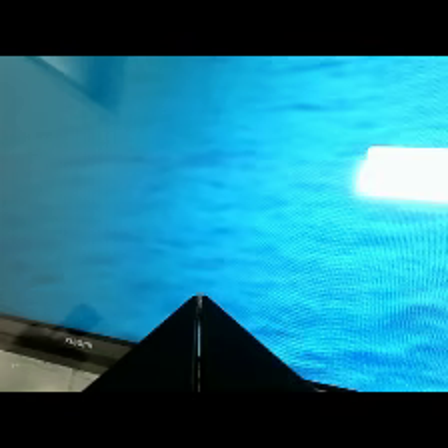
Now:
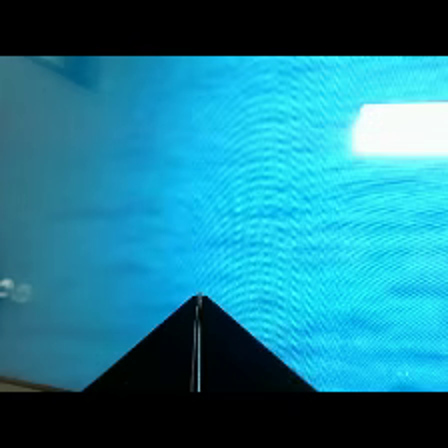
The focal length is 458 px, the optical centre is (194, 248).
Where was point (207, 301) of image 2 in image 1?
on the gripper
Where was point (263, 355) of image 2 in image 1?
on the gripper
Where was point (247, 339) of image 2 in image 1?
on the gripper
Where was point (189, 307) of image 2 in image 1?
on the gripper
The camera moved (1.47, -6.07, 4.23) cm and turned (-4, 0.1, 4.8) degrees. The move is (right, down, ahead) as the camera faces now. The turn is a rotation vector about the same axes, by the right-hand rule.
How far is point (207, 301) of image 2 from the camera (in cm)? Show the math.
In image 1: it moves with the camera, so can't triangulate
Depth: about 16.2 cm
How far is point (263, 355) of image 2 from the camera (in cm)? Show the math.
In image 1: it moves with the camera, so can't triangulate
Depth: about 11.8 cm
